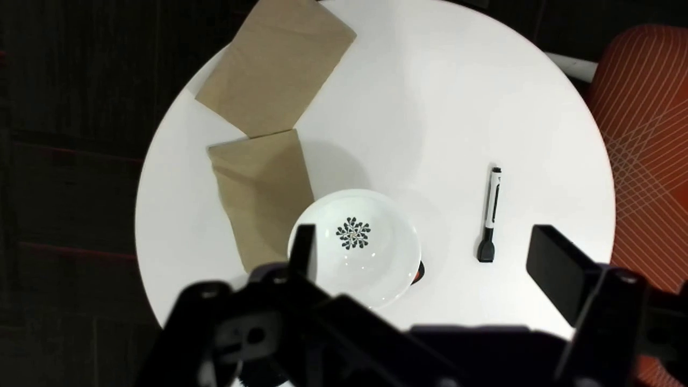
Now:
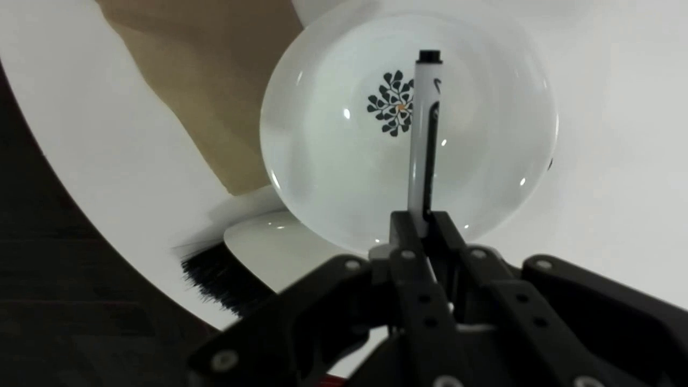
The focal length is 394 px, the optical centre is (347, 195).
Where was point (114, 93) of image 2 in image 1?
[201, 207]
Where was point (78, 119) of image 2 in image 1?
[173, 217]
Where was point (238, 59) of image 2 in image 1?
[276, 201]
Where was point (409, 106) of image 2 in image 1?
[357, 235]
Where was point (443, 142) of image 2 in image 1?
[372, 254]
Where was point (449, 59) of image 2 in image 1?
[377, 216]
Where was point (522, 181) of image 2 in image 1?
[409, 274]
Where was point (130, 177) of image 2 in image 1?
[188, 254]
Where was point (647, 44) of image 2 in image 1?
[463, 222]
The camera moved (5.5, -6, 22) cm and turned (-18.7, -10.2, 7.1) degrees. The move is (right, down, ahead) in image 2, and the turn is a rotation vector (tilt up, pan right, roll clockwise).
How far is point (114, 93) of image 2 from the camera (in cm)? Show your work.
In image 1: (201, 207)
Lens distortion: small
With the camera's turn undone = (201, 207) rotated by (18.7, 10.2, -7.1) degrees = (268, 91)
Disparity in x = 268 - 114 = 154 px
Pixels from centre = 268 - 347 = -79 px
Depth = (focal length * move right - pixels from centre * move ahead) / disparity = (394 * 5.5 - (-79) * 22) / 154 = (2167 - (-1738)) / 154 = 3905 / 154 = 25.4 cm
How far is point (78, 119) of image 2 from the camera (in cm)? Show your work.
In image 1: (173, 217)
Lens distortion: small
With the camera's turn undone = (173, 217) rotated by (18.7, 10.2, -7.1) degrees = (244, 105)
Disparity in x = 244 - 78 = 166 px
Pixels from centre = 244 - 347 = -103 px
Depth = (focal length * move right - pixels from centre * move ahead) / disparity = (394 * 5.5 - (-103) * 22) / 166 = (2167 - (-2266)) / 166 = 4433 / 166 = 26.7 cm
